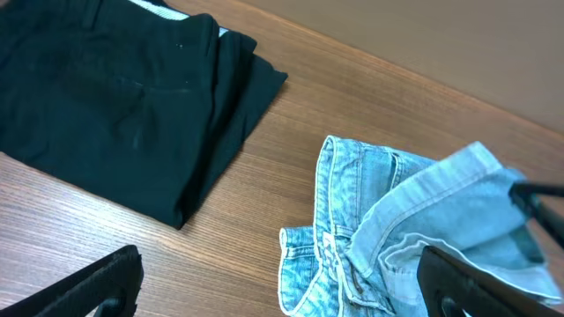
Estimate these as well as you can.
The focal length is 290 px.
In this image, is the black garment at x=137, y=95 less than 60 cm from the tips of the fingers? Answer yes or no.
Yes.
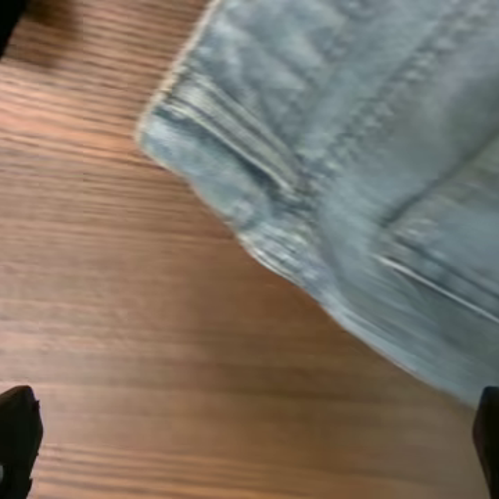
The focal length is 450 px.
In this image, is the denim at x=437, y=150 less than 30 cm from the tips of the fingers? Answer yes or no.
Yes.
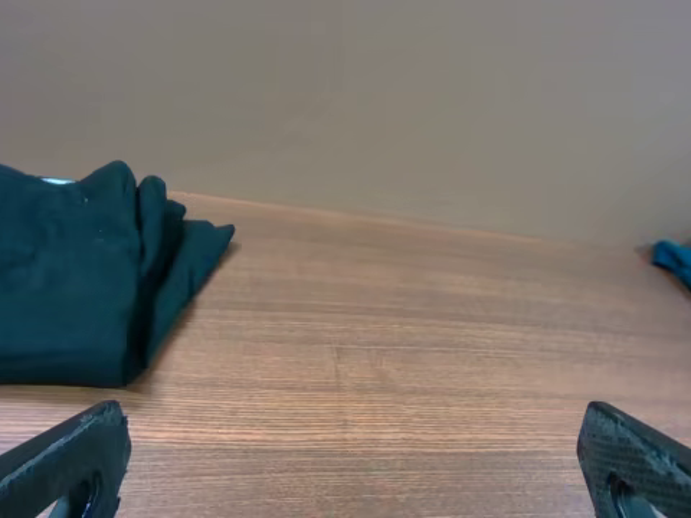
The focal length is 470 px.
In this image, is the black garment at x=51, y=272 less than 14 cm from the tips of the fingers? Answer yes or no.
No.
